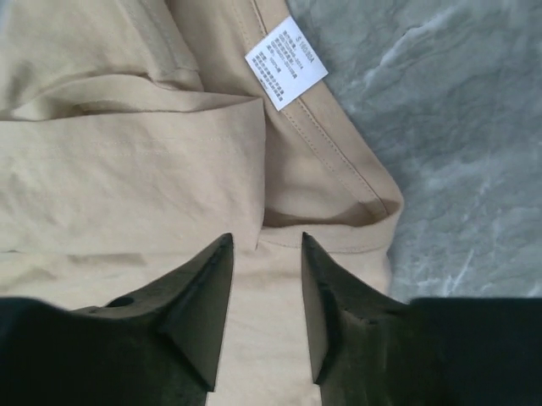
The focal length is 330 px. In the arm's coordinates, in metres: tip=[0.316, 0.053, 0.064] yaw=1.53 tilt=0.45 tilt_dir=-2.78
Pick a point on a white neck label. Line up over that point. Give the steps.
White neck label: pixel (284, 63)
Going straight down, the gripper lands at: (287, 191)
Gap right in the picture ≈ 0.000 m
Gap up in the picture ≈ 0.071 m
Picture right, in the arm's axes = (cos(yaw), sin(yaw)) = (cos(1.53), sin(1.53)) = (0.041, 0.999)
Picture up, in the arm's axes = (-sin(yaw), cos(yaw)) = (-0.999, 0.041)
Move = gap right × picture right + gap up × picture up = 0.000 × (0.041, 0.999) + 0.071 × (-0.999, 0.041) = (-0.071, 0.003) m
Target = tip + move = (0.316, 0.053) + (-0.071, 0.003) = (0.245, 0.056) m
Distance to move = √((-0.071)² + 0.003²) = 0.071 m
Already lined up (within 0.02 m)? 0.071 ≥ 0.02, so no
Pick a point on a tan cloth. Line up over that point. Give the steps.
Tan cloth: pixel (147, 147)
Going straight down, the gripper lands at: (287, 191)
Gap right in the picture ≈ -0.074 m
Gap up in the picture ≈ 0.028 m
Picture right, in the arm's axes = (cos(yaw), sin(yaw)) = (cos(1.53), sin(1.53)) = (0.041, 0.999)
Picture up, in the arm's axes = (-sin(yaw), cos(yaw)) = (-0.999, 0.041)
Move = gap right × picture right + gap up × picture up = -0.074 × (0.041, 0.999) + 0.028 × (-0.999, 0.041) = (-0.031, -0.073) m
Target = tip + move = (0.316, 0.053) + (-0.031, -0.073) = (0.285, -0.020) m
Distance to move = √((-0.031)² + (-0.073)²) = 0.079 m
Already lined up (within 0.02 m)? 0.079 ≥ 0.02, so no
